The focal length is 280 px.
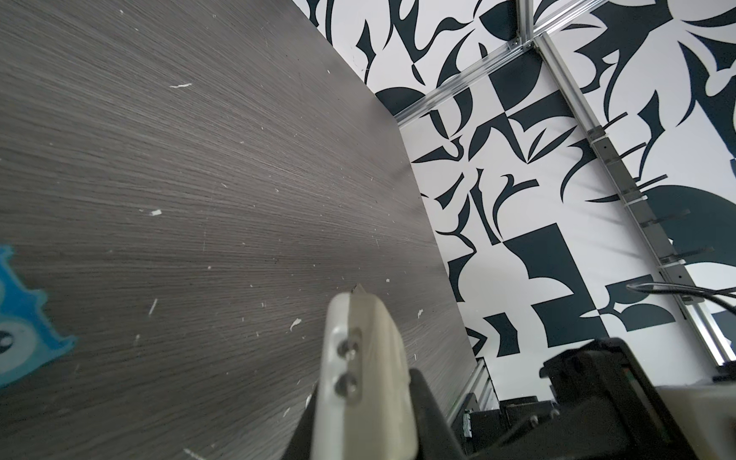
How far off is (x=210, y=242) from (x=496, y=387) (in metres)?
0.788

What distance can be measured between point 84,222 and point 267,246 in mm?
122

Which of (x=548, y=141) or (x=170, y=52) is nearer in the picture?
(x=170, y=52)

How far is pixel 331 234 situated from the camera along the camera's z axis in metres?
0.355

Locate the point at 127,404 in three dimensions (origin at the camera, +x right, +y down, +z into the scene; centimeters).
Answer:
(-12.0, 8.2, 14.3)

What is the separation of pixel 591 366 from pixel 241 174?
282mm

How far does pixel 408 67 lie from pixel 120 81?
0.731m

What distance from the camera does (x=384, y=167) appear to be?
2.074 feet

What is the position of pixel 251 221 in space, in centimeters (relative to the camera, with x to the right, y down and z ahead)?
(-10.3, -0.8, 25.1)

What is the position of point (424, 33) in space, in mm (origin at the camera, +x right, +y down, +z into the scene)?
(142, -460, 703)

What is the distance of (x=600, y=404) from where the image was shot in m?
0.136

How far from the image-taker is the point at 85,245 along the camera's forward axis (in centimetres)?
15.0

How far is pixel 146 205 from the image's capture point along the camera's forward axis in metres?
0.181

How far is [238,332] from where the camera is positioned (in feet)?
0.675

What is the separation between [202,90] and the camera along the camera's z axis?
254 mm

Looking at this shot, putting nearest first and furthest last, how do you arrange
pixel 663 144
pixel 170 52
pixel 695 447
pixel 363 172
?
pixel 695 447
pixel 170 52
pixel 363 172
pixel 663 144

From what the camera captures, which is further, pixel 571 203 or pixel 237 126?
pixel 571 203

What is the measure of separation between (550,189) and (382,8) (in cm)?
57.9

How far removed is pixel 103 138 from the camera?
0.173 m

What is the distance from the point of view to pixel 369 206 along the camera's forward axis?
48.7 centimetres

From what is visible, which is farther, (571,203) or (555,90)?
(555,90)

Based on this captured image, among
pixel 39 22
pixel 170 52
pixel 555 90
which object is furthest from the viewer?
pixel 555 90

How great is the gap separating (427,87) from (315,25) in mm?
411
